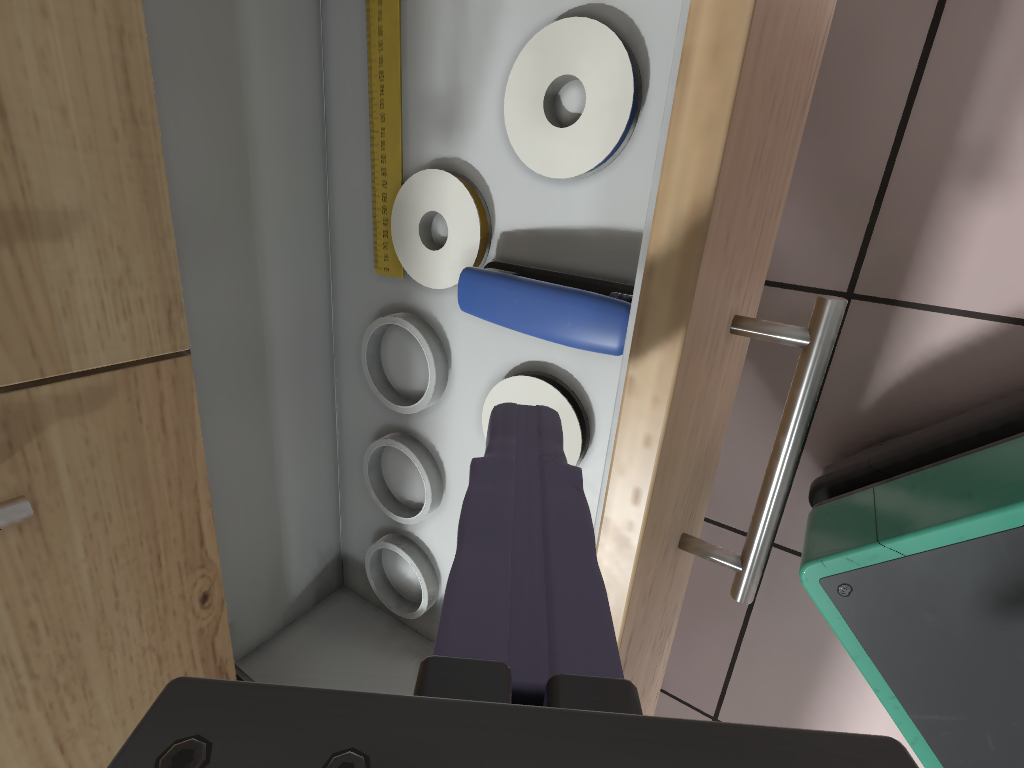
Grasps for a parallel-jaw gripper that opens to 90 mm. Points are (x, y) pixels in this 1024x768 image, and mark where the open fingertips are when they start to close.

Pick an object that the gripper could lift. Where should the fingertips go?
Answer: [[387, 302], [399, 336]]

